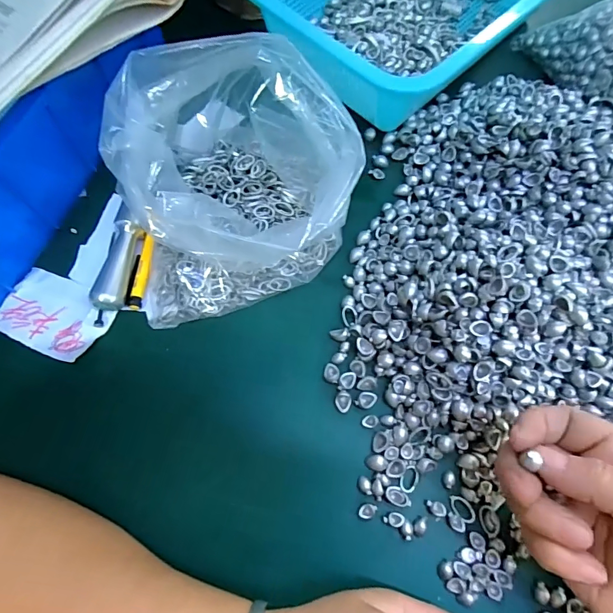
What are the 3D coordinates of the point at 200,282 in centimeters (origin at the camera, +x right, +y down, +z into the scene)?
(-7.2, -1.6, 28.5)

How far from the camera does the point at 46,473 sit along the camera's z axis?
9.97 inches

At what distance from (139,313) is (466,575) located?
25.7 cm

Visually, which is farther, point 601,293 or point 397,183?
point 397,183

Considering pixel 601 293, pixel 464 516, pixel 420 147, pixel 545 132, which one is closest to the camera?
pixel 464 516

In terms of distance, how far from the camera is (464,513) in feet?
0.812

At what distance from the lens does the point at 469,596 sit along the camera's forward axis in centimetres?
23.0

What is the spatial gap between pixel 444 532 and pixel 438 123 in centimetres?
29.1

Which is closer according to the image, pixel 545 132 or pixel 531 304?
pixel 531 304

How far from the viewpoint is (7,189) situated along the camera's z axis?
262 millimetres

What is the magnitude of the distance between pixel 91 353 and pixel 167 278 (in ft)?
0.229

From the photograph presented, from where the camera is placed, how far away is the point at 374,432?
10.34 inches

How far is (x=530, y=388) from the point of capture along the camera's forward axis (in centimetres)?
25.8

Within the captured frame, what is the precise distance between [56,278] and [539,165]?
0.351 meters

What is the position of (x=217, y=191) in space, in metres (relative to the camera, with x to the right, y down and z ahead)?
(-0.062, -0.080, 0.294)

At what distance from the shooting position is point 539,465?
0.195 meters

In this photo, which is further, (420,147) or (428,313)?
(420,147)

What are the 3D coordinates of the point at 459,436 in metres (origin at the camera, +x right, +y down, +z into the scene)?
(0.094, 0.080, 0.260)

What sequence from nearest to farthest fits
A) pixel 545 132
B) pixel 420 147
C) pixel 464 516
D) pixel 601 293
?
pixel 464 516 → pixel 601 293 → pixel 545 132 → pixel 420 147

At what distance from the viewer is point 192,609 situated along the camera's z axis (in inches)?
7.76

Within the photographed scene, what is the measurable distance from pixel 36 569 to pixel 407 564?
0.609ft

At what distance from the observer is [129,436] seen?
268 millimetres

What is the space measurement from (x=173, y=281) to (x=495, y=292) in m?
0.208
